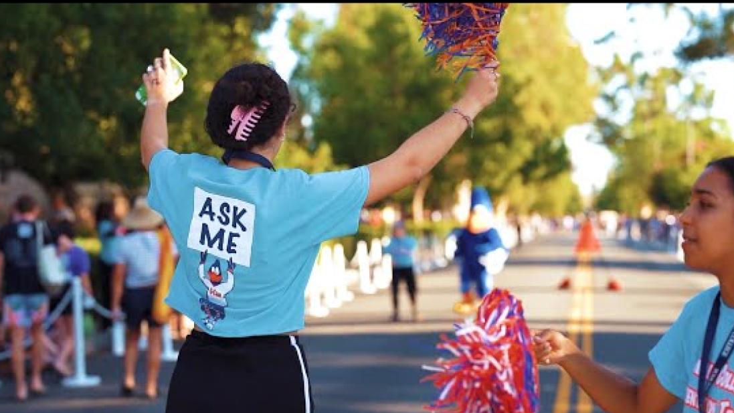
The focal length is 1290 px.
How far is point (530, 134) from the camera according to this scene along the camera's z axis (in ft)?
207

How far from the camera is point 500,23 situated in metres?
3.64

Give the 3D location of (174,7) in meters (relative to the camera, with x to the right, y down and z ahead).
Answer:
(-3.11, -3.22, 20.83)

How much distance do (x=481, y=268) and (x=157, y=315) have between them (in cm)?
516

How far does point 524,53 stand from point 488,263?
52070 millimetres

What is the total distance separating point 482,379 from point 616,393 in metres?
0.81

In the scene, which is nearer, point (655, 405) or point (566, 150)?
point (655, 405)

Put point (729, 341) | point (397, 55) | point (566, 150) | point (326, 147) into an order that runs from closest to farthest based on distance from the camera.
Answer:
point (729, 341)
point (326, 147)
point (397, 55)
point (566, 150)

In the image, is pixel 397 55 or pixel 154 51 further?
pixel 397 55

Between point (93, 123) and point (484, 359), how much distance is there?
16077mm

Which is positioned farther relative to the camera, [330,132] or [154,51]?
[330,132]

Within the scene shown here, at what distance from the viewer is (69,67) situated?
1906 centimetres

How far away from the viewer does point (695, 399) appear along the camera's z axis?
2946 millimetres

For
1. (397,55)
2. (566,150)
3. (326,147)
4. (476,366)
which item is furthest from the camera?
(566,150)

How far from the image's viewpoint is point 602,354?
48.7 ft

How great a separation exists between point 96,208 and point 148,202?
14212 mm

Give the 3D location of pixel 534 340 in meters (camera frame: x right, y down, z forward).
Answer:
(0.46, 0.37, 3.54)

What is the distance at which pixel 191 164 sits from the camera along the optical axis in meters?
3.52

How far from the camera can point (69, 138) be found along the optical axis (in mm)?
18334

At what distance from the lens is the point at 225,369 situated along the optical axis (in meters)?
3.36

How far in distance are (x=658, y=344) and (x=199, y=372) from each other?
3.91 ft

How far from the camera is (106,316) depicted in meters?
16.3

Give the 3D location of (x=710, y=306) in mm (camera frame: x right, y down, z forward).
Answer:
(810, 236, 3034)
